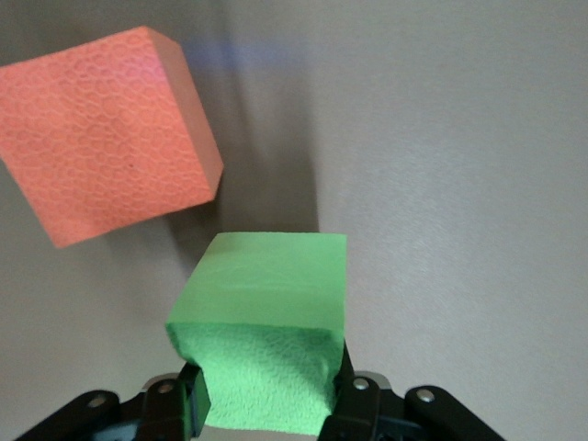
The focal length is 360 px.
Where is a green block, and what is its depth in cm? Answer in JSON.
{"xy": [265, 322], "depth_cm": 10.9}
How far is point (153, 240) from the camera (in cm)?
20.4
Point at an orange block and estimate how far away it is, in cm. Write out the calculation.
Pixel: (101, 134)
Edge pixels: (76, 46), (131, 223)
Apparent size = √((131 − 76)² + (223 − 46)²) = 185 px
Actual size ≈ 5.8 cm
Depth = focal length × actual size ÷ apparent size = 360 × 5.8 ÷ 185 = 11.3 cm
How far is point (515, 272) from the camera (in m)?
0.207
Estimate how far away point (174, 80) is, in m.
0.124
